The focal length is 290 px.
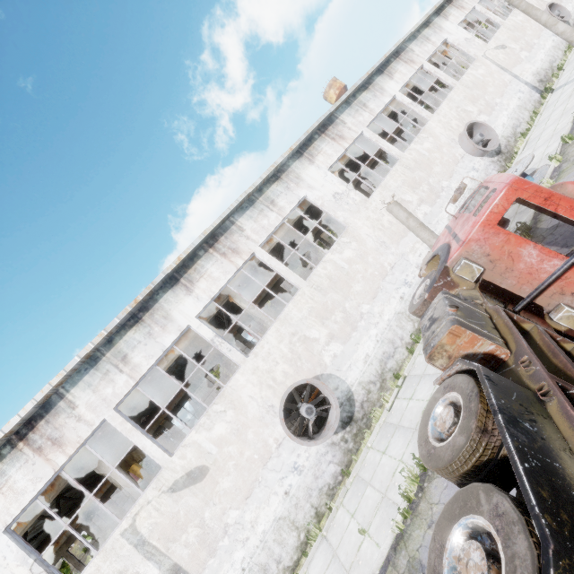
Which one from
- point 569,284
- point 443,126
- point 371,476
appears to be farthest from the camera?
point 443,126

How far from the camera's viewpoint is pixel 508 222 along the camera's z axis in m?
6.20

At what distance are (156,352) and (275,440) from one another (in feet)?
17.8

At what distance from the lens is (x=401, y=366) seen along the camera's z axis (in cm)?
1203

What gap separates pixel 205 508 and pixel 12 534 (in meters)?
5.63

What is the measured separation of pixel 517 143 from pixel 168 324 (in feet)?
72.3

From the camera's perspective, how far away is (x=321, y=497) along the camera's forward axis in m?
10.0

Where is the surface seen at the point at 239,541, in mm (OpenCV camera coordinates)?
(-1523, 8223, 9281)

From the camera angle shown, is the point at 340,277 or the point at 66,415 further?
the point at 340,277

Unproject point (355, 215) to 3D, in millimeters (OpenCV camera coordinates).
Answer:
(3380, -3513, 14141)

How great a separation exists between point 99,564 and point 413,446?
32.6ft

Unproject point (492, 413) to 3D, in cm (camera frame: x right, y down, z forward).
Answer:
(205, 125, 285)

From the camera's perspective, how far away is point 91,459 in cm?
1160

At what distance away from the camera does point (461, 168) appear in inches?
645

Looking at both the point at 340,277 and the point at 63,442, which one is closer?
the point at 63,442

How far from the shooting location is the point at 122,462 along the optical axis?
13672 mm

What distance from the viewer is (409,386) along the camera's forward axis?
10.6m

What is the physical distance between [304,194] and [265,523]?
1330cm

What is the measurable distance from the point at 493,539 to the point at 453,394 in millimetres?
1573

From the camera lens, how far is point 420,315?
7164 millimetres

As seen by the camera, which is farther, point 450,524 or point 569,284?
point 569,284

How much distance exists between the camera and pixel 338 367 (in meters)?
11.6

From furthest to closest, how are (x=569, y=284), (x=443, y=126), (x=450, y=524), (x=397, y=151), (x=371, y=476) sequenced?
(x=443, y=126)
(x=397, y=151)
(x=371, y=476)
(x=569, y=284)
(x=450, y=524)
